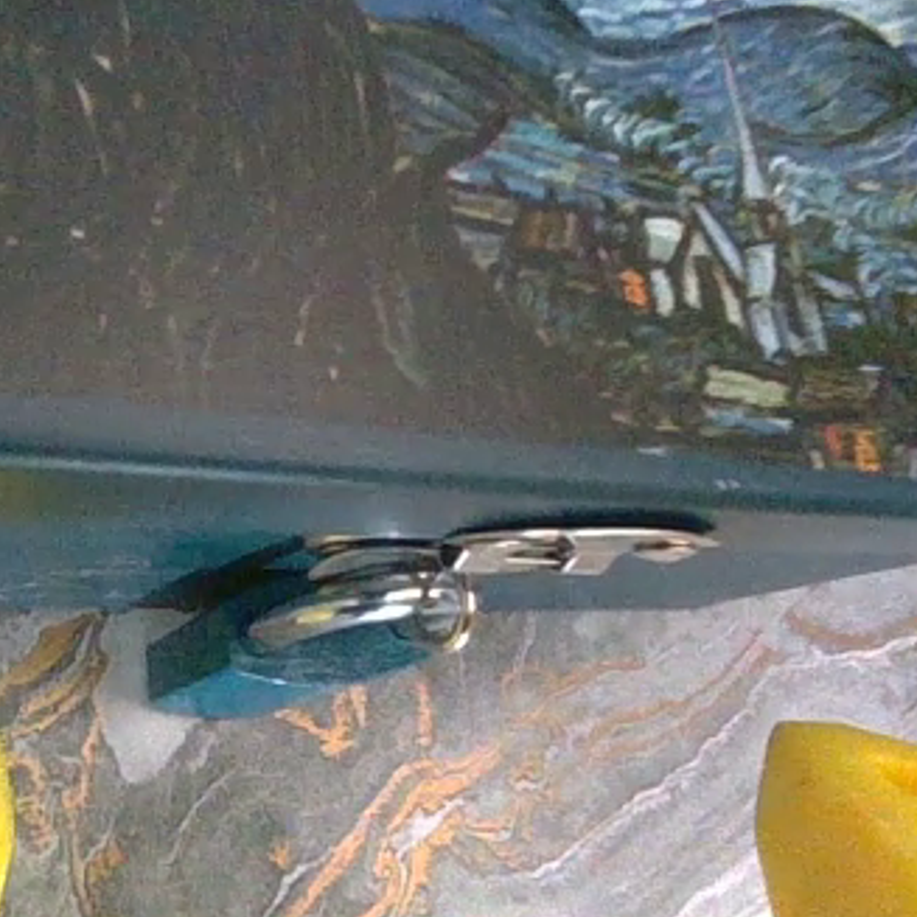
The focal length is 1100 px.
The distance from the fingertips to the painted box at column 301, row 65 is 59 millimeters.
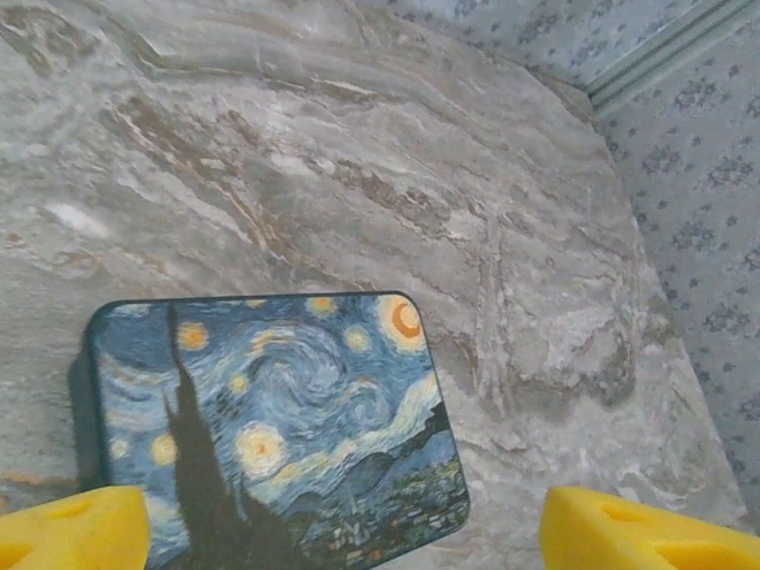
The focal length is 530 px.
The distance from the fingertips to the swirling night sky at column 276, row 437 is 133 millimeters.
